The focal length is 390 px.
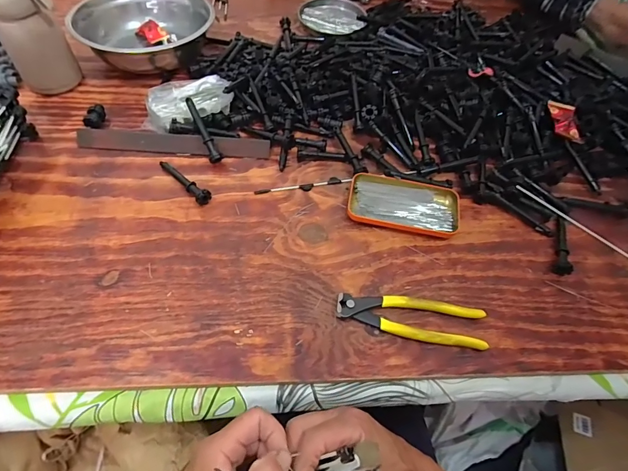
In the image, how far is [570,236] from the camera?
52.6 centimetres

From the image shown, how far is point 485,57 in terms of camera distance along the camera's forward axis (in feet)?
2.329

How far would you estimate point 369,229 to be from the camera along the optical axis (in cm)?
50.6

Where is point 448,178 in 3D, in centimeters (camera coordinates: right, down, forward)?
(19.5, -8.3, 55.9)

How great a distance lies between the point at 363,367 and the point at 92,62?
671 millimetres

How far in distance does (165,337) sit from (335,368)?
0.182m

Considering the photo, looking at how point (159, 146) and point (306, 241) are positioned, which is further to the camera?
point (159, 146)

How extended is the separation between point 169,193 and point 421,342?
1.212 feet

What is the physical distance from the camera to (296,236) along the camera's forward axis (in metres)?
0.489

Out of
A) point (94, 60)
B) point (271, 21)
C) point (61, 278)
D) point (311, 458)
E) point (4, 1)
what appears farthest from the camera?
point (271, 21)

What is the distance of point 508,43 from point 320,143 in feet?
1.681

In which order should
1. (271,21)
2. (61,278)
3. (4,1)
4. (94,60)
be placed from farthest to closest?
(271,21) > (94,60) > (4,1) > (61,278)

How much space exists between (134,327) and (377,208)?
328 mm

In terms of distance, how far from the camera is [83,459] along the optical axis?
68.9 cm

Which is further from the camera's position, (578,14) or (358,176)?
(578,14)

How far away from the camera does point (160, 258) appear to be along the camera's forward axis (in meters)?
0.455

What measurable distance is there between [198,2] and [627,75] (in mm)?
900

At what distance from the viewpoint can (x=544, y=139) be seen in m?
0.599

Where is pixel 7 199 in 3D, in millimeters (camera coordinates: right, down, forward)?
(-390, -46, 490)

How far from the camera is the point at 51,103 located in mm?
600

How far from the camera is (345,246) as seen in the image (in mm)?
487

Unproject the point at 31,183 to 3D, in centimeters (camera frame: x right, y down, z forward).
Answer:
(-37.1, -6.9, 50.7)

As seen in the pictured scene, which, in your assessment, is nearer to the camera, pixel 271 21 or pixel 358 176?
pixel 358 176
